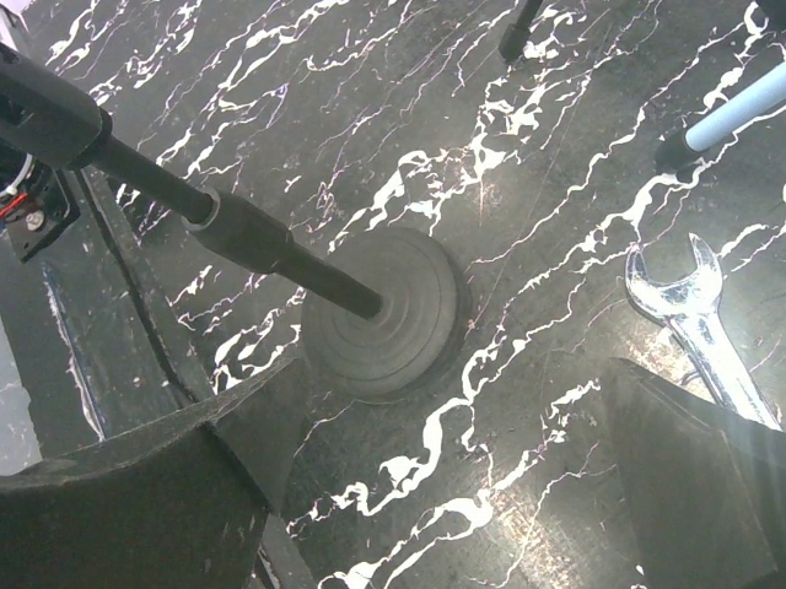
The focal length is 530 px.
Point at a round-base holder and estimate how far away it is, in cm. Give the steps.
Pixel: (377, 356)
Endpoints: (347, 394), (426, 235)
Span in pixels = √((426 - 347)² + (394 - 235)²) = 178 px
True span ≈ 10.4 cm
Depth = focal length · true span / span in pixels = 530 · 10.4 / 178 = 31.0 cm
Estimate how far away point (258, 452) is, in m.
0.113
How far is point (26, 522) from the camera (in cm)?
5.3
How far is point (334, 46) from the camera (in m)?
0.419
